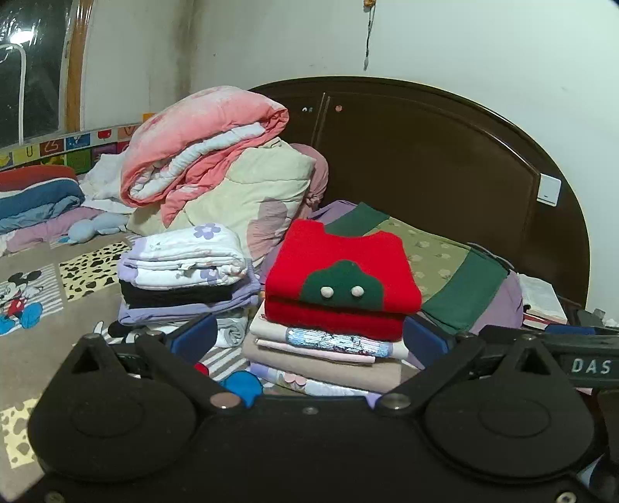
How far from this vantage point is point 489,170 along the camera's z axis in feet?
2.089

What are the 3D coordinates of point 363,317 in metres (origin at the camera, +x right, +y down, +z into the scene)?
(0.063, 0.081, 0.341)

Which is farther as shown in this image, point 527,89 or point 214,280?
point 527,89

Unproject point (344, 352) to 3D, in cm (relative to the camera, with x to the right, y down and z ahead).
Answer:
(4.2, 12.9, 35.0)

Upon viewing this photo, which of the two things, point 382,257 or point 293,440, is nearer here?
point 293,440

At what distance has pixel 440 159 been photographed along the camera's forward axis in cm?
71.2

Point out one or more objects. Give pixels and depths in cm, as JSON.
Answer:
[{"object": "folded red sweater", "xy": [341, 283], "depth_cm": 33.9}, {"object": "dark headboard", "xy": [426, 155], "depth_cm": 73.4}]

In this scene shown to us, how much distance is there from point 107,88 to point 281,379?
5.739 feet

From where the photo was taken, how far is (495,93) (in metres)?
0.632

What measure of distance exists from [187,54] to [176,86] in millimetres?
221

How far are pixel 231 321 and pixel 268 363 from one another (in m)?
0.134

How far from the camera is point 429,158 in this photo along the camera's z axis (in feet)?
2.395

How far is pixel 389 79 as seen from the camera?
776 millimetres

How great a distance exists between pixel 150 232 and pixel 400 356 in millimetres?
821

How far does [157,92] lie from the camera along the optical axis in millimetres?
1403

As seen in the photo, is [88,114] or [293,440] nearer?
[293,440]

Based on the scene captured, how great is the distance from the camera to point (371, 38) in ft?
2.596

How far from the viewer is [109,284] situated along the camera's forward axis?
601 millimetres
